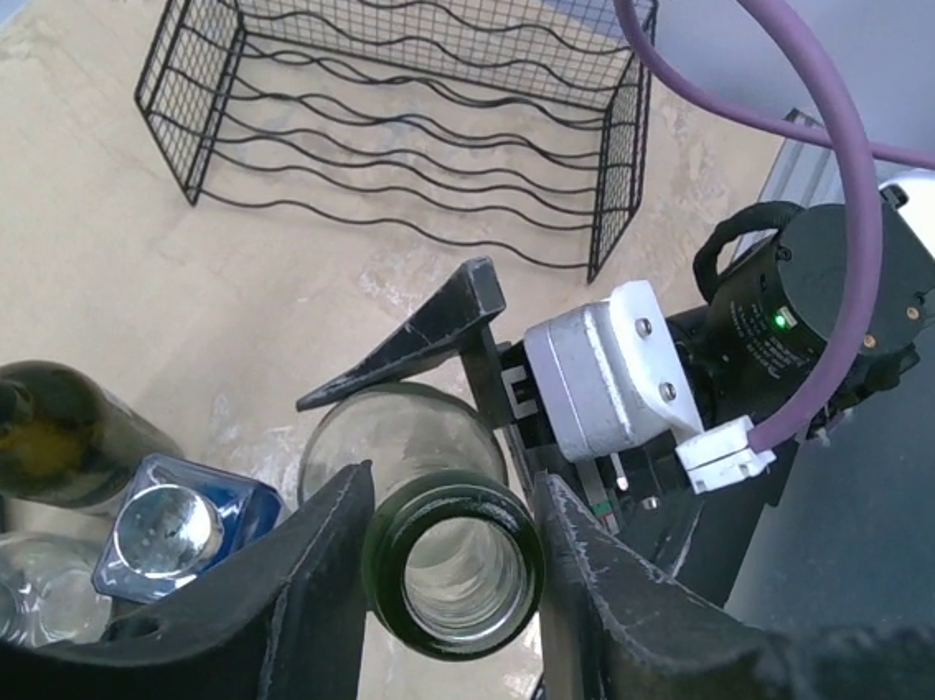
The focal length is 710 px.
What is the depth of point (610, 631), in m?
0.068
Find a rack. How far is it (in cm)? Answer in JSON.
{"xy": [406, 93], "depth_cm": 69.6}
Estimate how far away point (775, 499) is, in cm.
62.1
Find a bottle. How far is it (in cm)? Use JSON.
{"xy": [51, 442], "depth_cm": 36.1}
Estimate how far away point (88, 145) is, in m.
0.628
